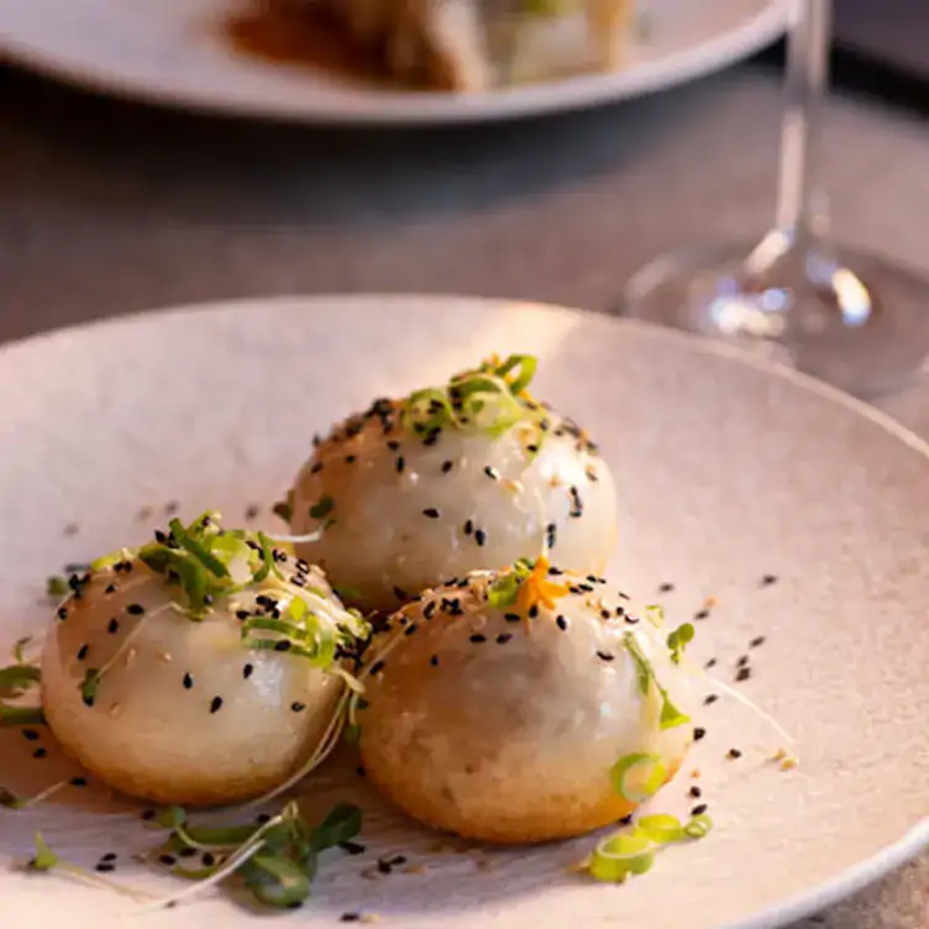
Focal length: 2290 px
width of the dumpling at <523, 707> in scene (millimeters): 54
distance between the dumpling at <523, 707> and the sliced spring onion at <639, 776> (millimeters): 23
